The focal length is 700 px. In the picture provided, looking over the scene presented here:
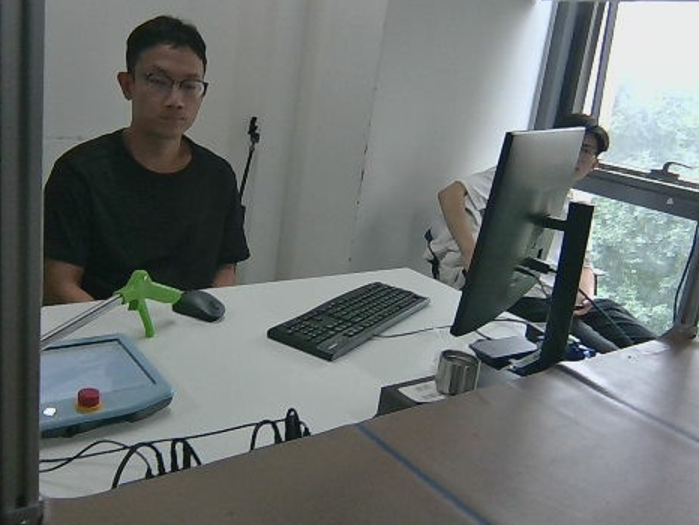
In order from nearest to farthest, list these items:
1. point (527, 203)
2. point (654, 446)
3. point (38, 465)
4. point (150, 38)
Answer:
point (38, 465) → point (654, 446) → point (527, 203) → point (150, 38)

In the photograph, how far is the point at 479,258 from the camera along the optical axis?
1.03m

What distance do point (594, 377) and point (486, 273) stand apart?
0.23m

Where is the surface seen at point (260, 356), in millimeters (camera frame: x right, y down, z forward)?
(-158, 166, 1232)

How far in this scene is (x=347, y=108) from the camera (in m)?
2.52

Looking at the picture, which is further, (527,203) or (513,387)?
(527,203)

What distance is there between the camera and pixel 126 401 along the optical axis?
95.9 centimetres

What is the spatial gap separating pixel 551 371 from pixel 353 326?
41.9 centimetres

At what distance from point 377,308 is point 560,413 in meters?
0.60

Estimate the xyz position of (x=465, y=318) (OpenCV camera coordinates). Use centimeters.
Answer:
(17.5, 8.5, 107.2)

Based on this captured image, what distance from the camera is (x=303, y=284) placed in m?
1.66

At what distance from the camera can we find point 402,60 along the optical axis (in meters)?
2.46

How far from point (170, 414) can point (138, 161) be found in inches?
31.41

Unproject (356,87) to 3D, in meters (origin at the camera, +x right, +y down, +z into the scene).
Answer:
(0.024, -0.624, 2.475)

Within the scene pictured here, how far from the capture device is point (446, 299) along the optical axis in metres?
1.70

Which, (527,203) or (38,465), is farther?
(527,203)

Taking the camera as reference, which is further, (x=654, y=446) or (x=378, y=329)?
(x=378, y=329)

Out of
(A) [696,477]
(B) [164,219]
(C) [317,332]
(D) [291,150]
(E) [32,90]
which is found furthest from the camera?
(D) [291,150]

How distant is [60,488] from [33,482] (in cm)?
25.1

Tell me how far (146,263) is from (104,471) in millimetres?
846

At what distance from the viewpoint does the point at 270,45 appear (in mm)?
2652

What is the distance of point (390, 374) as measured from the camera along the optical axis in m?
1.24

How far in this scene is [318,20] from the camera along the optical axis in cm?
256.3
